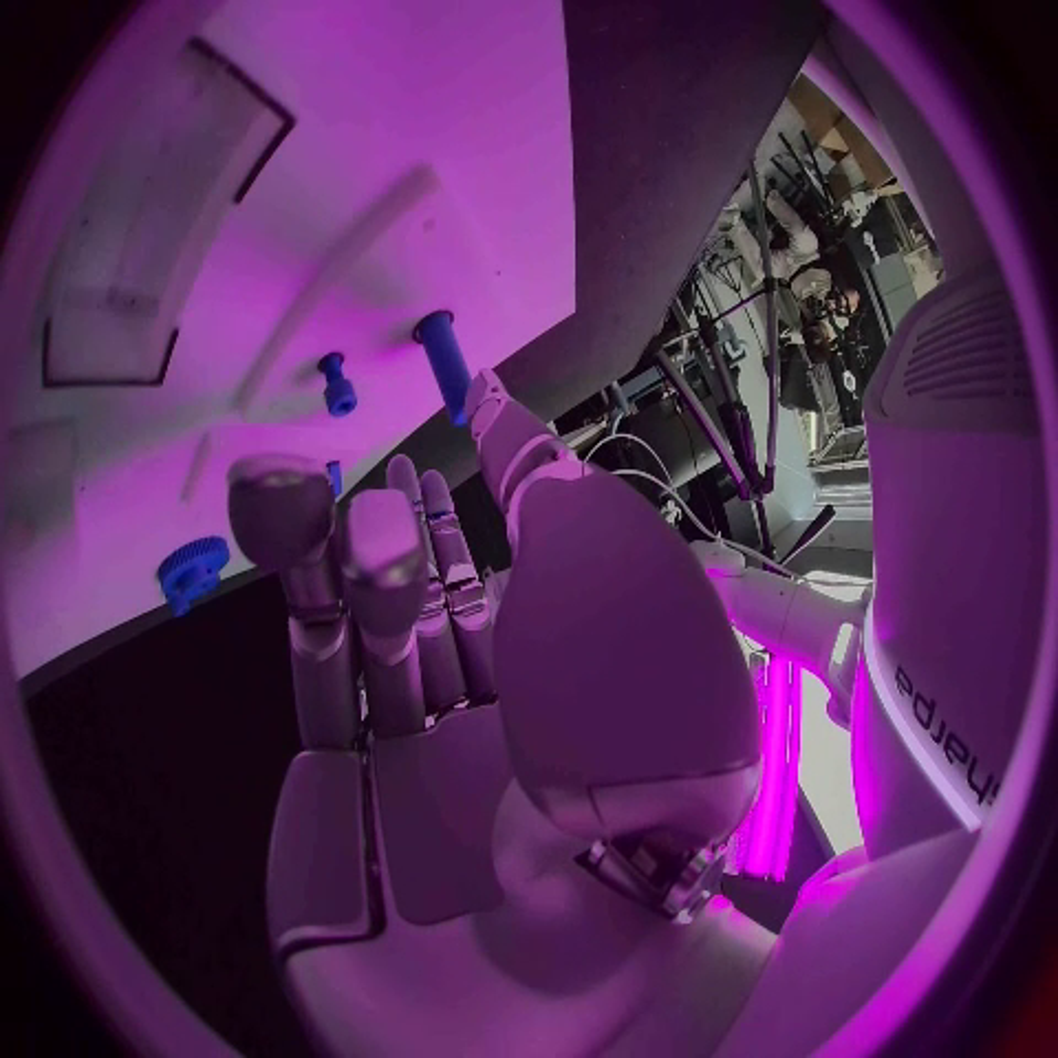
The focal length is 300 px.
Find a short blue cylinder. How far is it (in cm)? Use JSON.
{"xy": [435, 331], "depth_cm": 12.2}
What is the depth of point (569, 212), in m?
0.113
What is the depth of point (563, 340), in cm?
25.9
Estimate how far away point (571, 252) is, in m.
0.143
